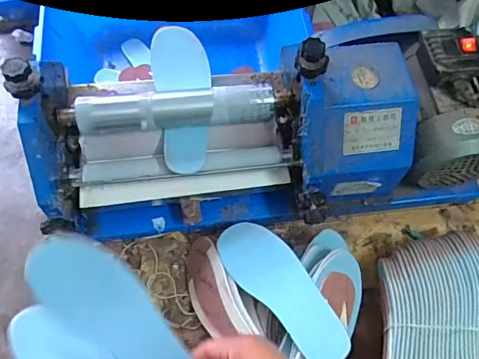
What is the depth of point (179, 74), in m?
0.64
